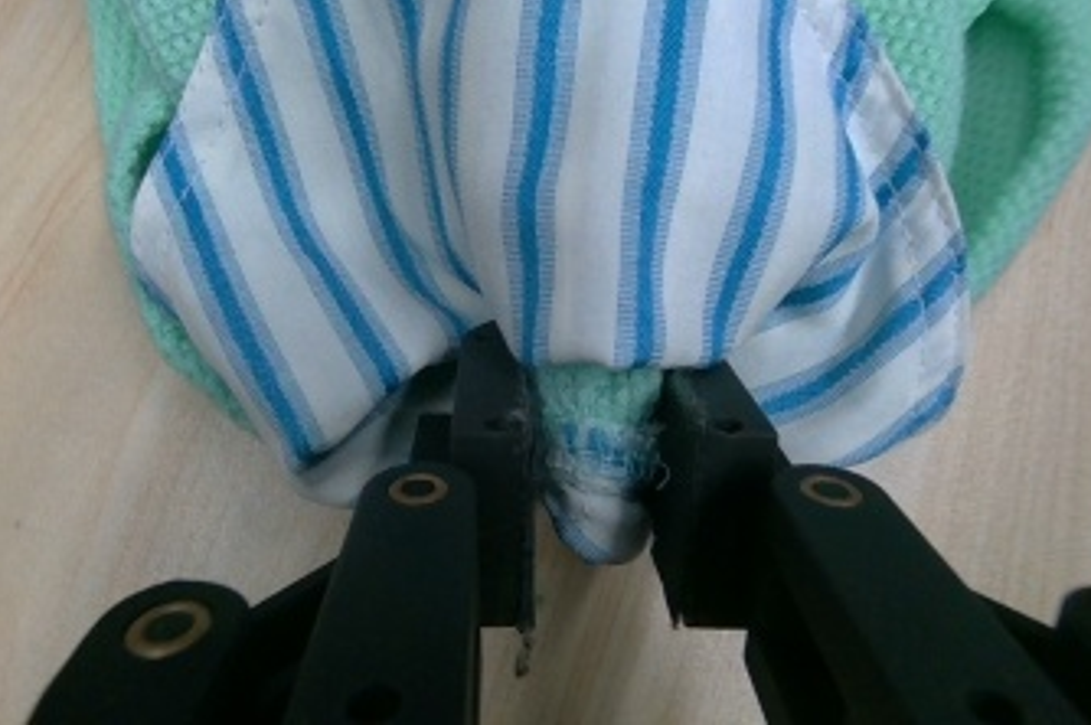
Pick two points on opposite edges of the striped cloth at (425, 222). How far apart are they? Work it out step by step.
True size ≈ 10.1 cm
Edges: (135, 222), (955, 222)
Size in pixels = 955 - 135 = 820 px
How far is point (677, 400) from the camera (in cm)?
8.1
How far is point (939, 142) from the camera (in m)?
0.09
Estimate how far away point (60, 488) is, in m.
0.11
